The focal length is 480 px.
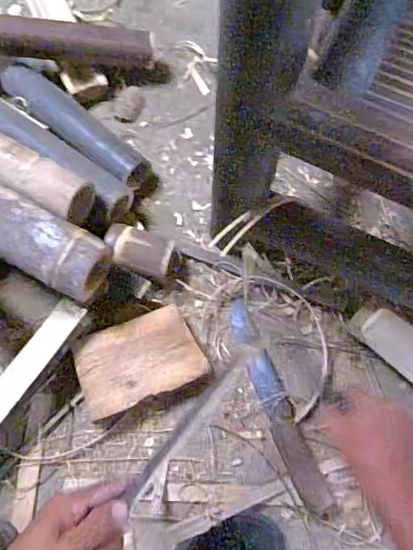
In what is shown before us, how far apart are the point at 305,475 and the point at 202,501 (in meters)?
0.141

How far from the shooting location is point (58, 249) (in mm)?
594

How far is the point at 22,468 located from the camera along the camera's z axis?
0.631m

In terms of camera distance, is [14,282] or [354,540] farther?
[14,282]

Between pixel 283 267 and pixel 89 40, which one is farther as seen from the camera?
pixel 89 40

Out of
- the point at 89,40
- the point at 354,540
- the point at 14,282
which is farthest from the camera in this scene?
the point at 89,40

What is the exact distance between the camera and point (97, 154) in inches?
28.59

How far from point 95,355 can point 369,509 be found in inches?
16.39

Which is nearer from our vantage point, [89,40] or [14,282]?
[14,282]

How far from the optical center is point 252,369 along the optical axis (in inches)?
27.21

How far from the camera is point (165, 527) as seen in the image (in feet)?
1.985

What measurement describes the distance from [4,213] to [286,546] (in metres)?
0.553

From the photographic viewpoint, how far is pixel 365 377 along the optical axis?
68.5 cm

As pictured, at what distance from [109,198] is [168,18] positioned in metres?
0.426

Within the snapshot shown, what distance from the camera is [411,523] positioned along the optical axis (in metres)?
0.630

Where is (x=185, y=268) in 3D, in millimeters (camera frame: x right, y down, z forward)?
(-32, -10, 741)

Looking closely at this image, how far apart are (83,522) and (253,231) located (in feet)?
1.463

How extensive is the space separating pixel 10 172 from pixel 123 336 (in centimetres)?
26.6

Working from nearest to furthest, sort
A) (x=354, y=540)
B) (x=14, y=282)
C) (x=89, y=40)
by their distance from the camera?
(x=354, y=540) → (x=14, y=282) → (x=89, y=40)

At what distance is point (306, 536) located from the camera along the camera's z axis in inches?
24.16

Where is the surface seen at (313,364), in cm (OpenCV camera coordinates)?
(15.3, 12.8, 68.6)

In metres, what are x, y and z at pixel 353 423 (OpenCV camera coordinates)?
(0.205, 0.207, 0.668)

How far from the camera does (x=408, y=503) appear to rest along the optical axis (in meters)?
0.638
